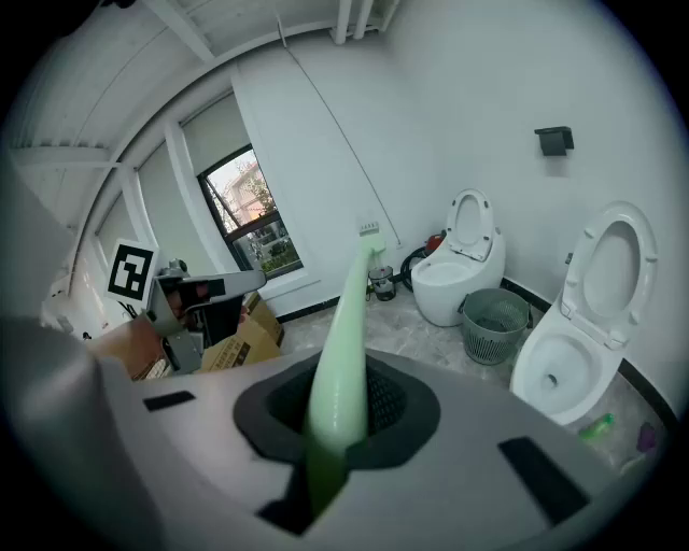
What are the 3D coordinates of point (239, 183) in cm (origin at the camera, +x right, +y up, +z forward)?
(-114.9, 95.9, 148.6)

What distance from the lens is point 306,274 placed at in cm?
156.1

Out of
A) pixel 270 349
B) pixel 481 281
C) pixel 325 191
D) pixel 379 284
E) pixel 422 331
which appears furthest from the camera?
pixel 379 284

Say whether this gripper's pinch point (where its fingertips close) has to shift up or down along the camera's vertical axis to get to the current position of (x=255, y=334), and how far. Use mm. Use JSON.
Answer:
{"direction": "down", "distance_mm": 310}

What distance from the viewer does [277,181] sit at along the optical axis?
4.089 feet

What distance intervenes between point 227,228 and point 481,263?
237.1 cm

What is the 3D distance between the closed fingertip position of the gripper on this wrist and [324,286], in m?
1.525

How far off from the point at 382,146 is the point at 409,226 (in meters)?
0.777

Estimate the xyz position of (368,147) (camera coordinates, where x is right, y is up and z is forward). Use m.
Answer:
(0.214, 1.066, 1.212)

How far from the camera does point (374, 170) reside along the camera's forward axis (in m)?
1.287

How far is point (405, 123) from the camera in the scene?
1130mm

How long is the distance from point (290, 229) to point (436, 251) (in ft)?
4.031

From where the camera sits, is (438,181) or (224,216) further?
(224,216)

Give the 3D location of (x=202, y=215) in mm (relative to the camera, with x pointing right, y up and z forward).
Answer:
(-1473, 573, 1339)

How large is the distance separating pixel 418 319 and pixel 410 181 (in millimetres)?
1213

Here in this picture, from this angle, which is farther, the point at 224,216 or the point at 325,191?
the point at 224,216

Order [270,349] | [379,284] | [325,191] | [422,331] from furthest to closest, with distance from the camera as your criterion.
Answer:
1. [379,284]
2. [325,191]
3. [422,331]
4. [270,349]

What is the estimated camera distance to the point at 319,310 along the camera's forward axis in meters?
1.694

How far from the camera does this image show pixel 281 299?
5.336 feet

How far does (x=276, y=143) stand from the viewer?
1.131 m

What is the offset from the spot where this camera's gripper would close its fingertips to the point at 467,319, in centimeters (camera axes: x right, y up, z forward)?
(62.3, -18.9, 57.3)

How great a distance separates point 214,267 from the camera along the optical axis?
56.62 inches

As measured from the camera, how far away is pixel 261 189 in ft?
5.065

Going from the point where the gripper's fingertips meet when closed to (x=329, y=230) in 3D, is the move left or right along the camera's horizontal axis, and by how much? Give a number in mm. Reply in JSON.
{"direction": "left", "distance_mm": 120}

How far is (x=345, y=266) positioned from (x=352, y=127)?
4.165ft

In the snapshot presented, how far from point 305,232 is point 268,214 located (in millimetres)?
585

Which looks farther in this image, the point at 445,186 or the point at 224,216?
the point at 224,216
